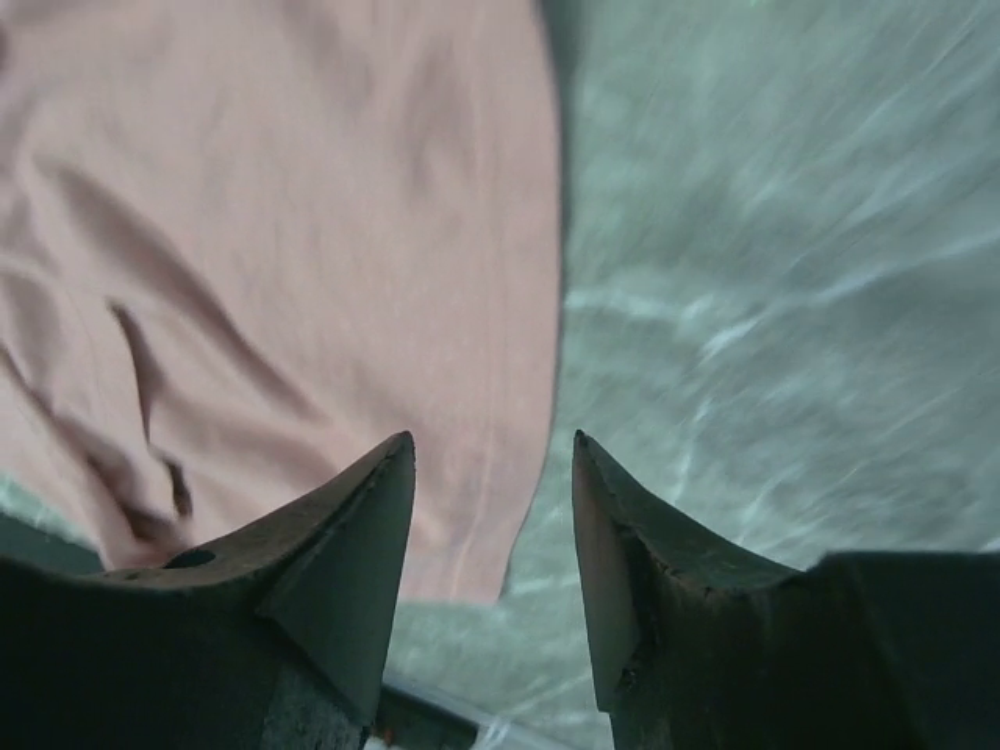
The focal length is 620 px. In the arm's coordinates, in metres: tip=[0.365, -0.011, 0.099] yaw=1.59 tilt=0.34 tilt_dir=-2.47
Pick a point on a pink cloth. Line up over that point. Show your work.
Pink cloth: pixel (278, 211)
Going straight down, the gripper lands at: (549, 288)
Offset right in the image: about -0.101 m
Offset up in the image: about 0.021 m
Image right, in the arm's axes = (cos(yaw), sin(yaw)) = (cos(1.59), sin(1.59)) = (-0.019, 1.000)
Image up, in the arm's axes = (-sin(yaw), cos(yaw)) = (-1.000, -0.019)
Move = offset right * image right + offset up * image up = -0.101 * (-0.019, 1.000) + 0.021 * (-1.000, -0.019) = (-0.019, -0.101) m
Goal = tip + move = (0.365, -0.011) + (-0.019, -0.101) = (0.346, -0.112) m
Length of the move = sqrt((-0.019)^2 + (-0.101)^2) = 0.103 m
Lined up before the move (within 0.02 m)? 0.103 >= 0.02, so no
